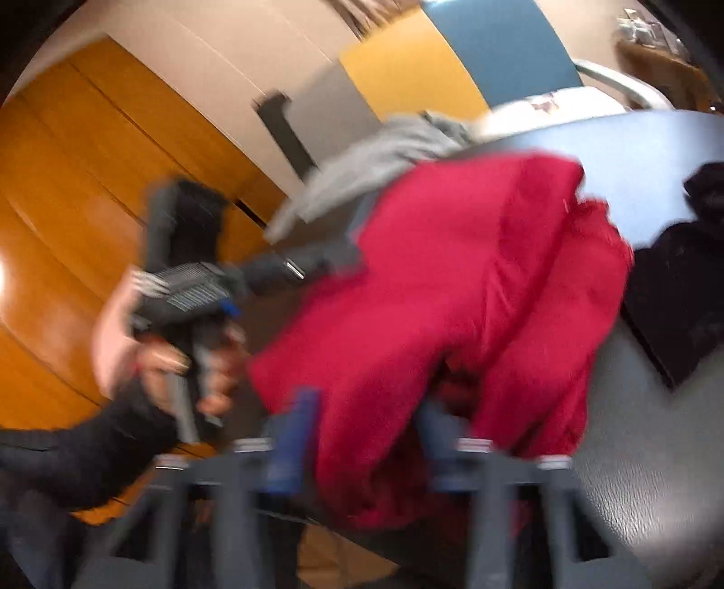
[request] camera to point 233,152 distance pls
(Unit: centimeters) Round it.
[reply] 132cm
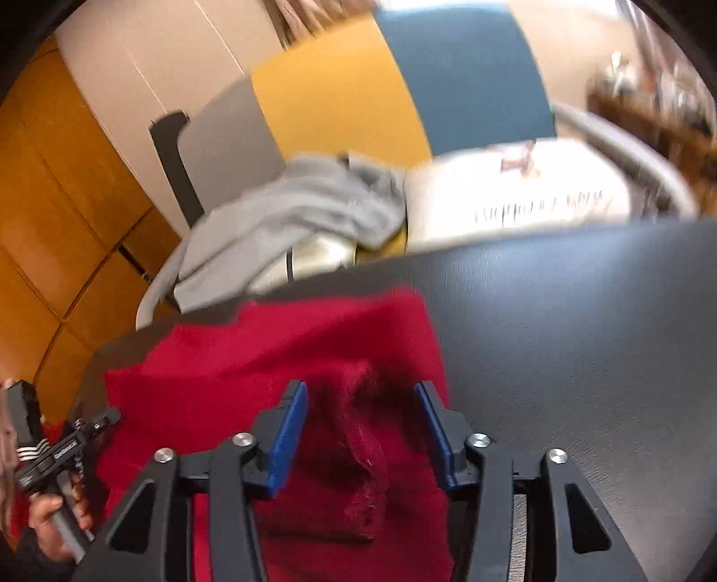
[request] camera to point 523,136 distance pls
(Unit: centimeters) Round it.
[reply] 51cm
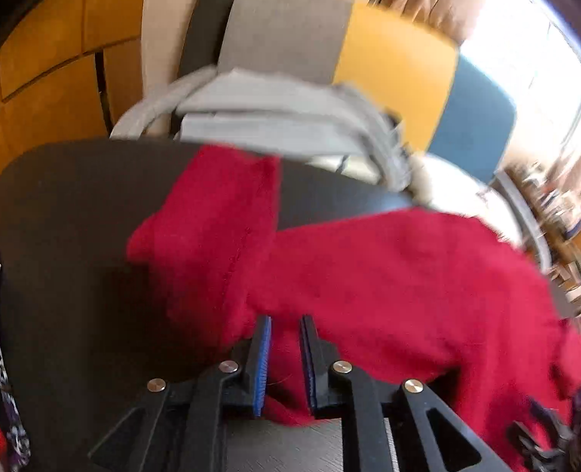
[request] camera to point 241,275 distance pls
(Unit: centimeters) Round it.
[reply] 13cm
